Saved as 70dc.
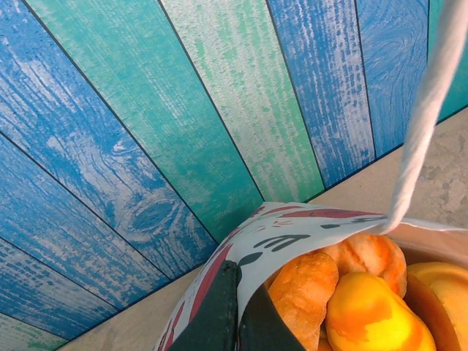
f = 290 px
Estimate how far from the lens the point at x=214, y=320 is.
about 0.062 m

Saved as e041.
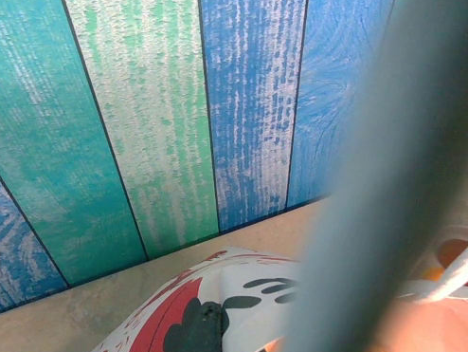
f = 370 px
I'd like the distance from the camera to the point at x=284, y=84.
about 0.366 m

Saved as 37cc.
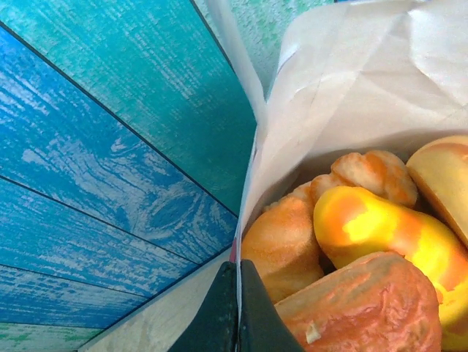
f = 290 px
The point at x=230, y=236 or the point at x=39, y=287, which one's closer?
the point at x=39, y=287

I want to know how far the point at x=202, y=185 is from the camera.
about 0.309 m

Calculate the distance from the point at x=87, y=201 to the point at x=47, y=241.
about 0.061 m

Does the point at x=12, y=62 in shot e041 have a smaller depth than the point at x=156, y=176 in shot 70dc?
yes

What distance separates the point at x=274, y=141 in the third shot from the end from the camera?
about 0.376 m

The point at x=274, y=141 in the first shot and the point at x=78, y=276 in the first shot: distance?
about 0.325 m

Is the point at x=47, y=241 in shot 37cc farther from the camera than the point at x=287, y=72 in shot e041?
no

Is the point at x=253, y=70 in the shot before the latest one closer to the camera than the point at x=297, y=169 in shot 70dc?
yes

